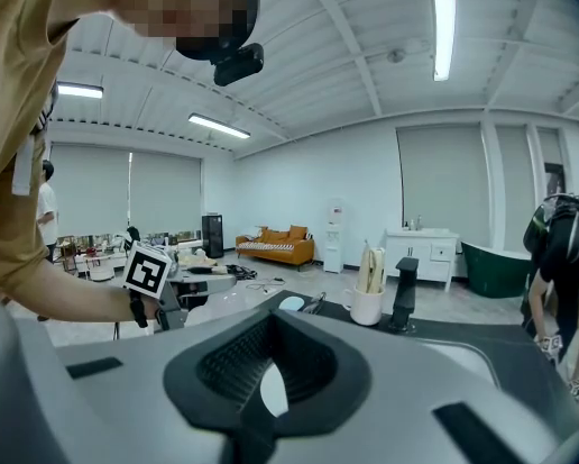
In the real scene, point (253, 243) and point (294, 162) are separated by 1.96m, point to point.
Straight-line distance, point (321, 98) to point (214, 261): 2.81m.
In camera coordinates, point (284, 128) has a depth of 3.11m.
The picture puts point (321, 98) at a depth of 2.17m.
